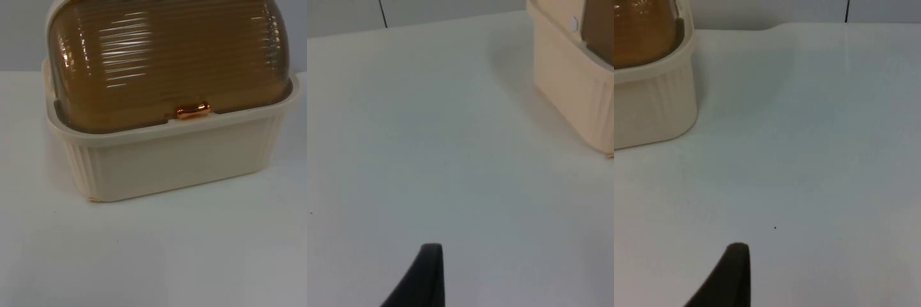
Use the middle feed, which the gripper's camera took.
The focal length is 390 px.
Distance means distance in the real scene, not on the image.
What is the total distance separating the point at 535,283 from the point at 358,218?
20.9 centimetres

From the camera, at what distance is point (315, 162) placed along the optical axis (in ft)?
1.700

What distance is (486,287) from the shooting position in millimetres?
381

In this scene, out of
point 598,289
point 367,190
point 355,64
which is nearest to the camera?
point 598,289

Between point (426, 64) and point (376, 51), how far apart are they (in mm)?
106

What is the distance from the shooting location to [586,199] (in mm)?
446

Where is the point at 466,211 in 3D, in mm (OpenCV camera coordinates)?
(7, 66, 445)

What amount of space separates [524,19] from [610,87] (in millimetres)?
369

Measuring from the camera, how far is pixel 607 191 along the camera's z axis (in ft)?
1.478

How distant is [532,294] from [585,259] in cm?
6.7

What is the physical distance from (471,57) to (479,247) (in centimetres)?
36.1

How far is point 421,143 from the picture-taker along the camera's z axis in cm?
53.0

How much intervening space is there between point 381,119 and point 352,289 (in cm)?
26.0

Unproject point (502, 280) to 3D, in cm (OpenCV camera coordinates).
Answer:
(4.1, 12.4, 38.4)

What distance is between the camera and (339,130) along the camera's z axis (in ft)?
1.841

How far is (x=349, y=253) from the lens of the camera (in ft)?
1.376

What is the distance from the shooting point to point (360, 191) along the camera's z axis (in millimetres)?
478

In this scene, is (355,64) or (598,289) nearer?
(598,289)

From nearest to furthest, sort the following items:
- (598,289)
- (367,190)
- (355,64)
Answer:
(598,289) < (367,190) < (355,64)

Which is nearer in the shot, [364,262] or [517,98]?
[364,262]

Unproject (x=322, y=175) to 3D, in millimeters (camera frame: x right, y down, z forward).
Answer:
(-178, 28, 502)

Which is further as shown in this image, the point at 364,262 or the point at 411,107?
the point at 411,107

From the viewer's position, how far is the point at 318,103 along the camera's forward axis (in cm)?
60.7
